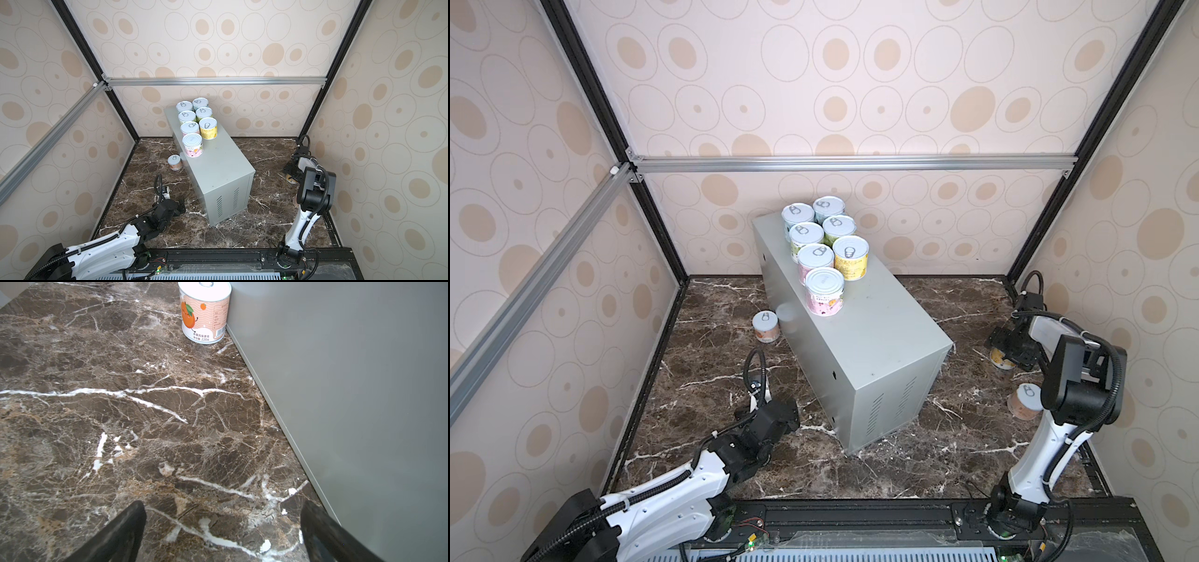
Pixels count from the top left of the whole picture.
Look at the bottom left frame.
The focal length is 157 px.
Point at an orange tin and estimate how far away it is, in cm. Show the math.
Location: (206, 313)
Edges: (181, 312), (227, 312)
Size in the image = 227 - 181 = 46 px
Real size: about 6.9 cm
Distance = focal length * real size / size in the image = 157 * 6.9 / 46 = 23.6 cm
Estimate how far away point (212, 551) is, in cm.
14.0
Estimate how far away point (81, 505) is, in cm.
14.2
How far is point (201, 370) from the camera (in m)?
0.233
